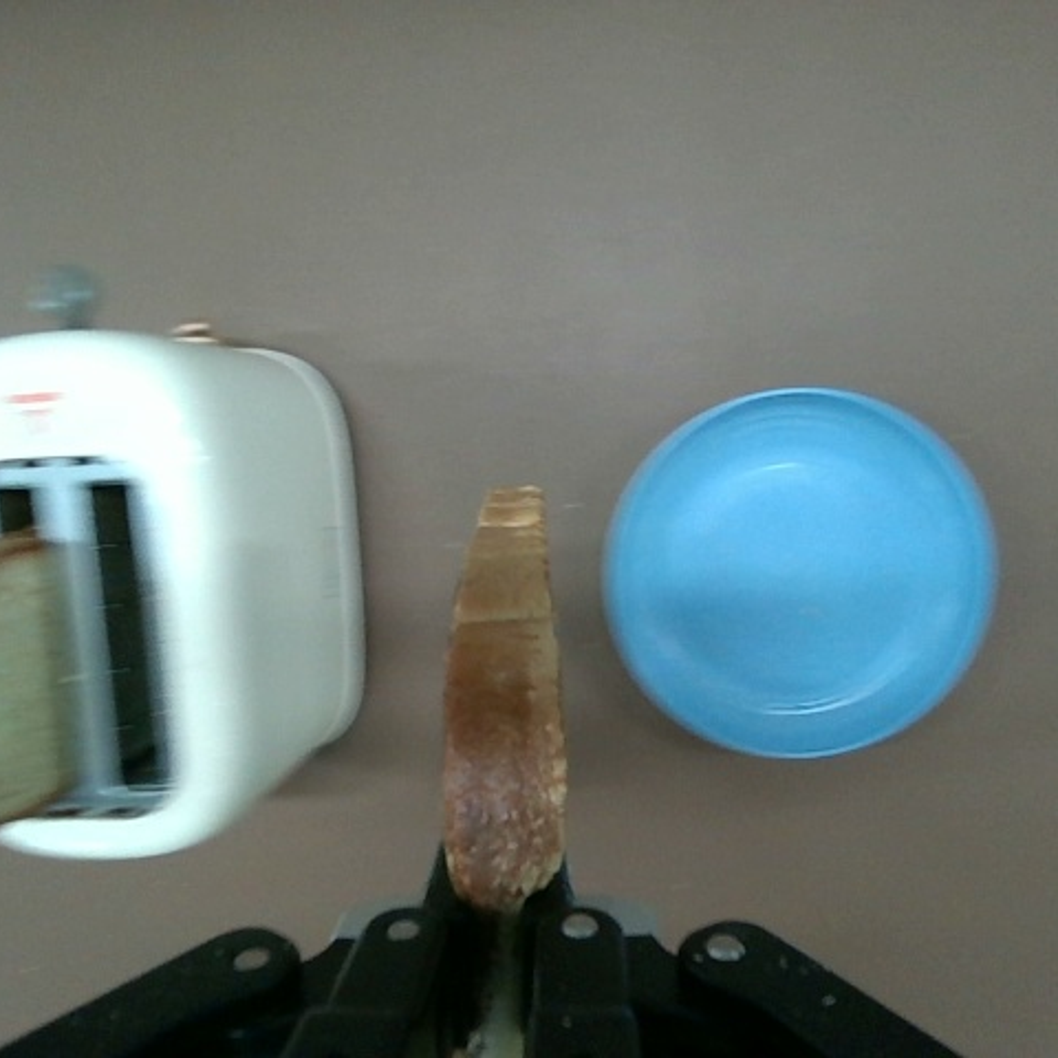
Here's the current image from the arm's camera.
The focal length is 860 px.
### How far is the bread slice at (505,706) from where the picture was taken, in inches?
5 inches

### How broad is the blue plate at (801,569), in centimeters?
20 centimeters

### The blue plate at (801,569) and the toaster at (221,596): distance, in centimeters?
29 centimeters

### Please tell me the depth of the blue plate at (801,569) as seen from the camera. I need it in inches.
18 inches

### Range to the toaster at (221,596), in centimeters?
34 centimeters

